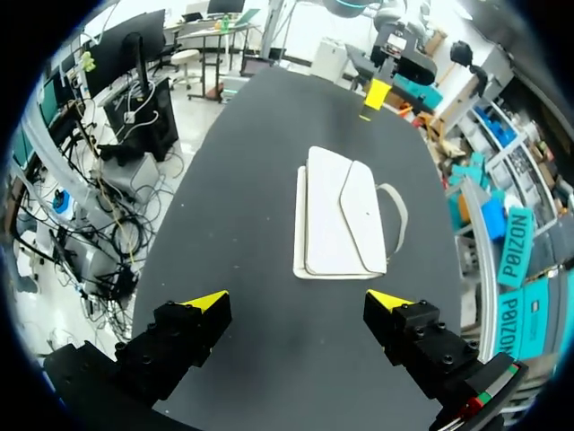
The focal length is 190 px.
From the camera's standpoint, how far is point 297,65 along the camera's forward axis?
7.334 feet

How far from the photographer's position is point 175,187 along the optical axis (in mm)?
999

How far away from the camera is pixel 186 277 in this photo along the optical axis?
0.222 metres

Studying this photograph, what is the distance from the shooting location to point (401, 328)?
6.2 cm

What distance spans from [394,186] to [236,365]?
1.550 ft

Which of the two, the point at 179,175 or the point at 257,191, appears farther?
the point at 179,175

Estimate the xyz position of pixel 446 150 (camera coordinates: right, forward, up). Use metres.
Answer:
(2.072, 1.894, 1.012)

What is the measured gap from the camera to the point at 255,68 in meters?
1.170

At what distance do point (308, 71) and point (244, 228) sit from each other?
306.6 centimetres

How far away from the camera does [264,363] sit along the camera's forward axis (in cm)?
20.3

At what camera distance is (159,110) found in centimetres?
80.5

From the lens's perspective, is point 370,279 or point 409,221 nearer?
point 370,279

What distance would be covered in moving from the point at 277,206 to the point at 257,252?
0.267 ft

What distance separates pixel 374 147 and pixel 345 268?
1.214 feet

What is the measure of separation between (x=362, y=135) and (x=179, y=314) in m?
0.541

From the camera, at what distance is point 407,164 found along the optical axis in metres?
0.475

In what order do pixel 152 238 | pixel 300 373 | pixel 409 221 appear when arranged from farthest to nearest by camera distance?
pixel 152 238 > pixel 409 221 > pixel 300 373

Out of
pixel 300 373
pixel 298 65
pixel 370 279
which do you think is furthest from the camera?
pixel 298 65

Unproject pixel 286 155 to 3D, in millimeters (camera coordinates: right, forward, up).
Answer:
(-20, 352, 131)

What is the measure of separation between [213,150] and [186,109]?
5.499ft

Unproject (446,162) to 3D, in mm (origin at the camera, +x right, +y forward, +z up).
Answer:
(2013, 1888, 813)

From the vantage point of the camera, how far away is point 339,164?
303 mm

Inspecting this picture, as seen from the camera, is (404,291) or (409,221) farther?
(409,221)
